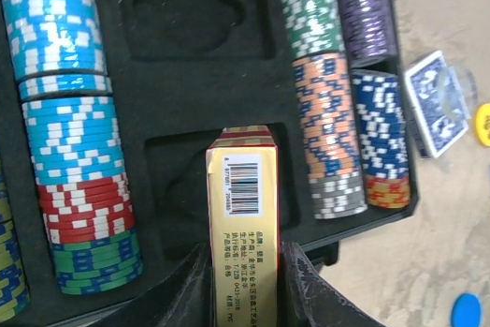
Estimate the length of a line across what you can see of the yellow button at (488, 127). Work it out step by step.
True size ≈ 5.0 cm
Edge pixels: (488, 103), (488, 146)
Size in the image = 146 − 103 = 43 px
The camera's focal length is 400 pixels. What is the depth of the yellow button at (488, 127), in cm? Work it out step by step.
Distance = focal length × true size / size in the image = 400 × 5.0 / 43 = 46.5 cm
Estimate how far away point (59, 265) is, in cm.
18.2
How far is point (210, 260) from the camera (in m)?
0.121
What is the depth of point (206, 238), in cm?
23.9
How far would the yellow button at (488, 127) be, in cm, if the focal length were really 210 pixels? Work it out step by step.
Distance = focal length × true size / size in the image = 210 × 5.0 / 43 = 24.4 cm
